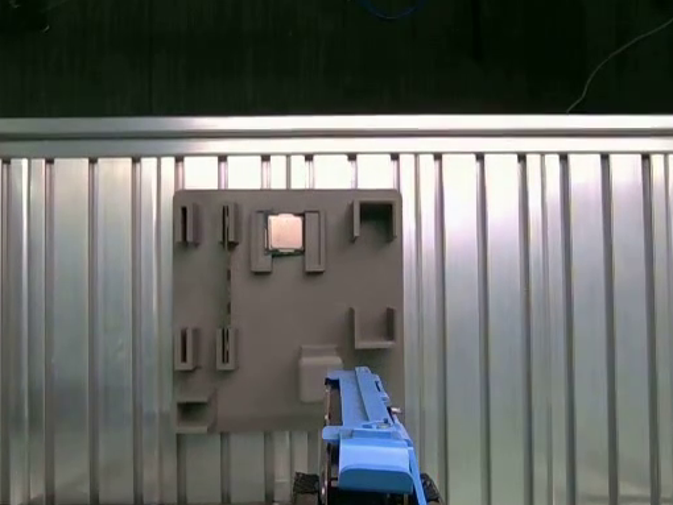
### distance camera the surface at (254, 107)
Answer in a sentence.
Its depth is about 4.3ft.

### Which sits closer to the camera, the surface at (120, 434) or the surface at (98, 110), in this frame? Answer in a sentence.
The surface at (120, 434) is closer.

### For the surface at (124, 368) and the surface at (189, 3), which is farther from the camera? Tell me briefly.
the surface at (189, 3)

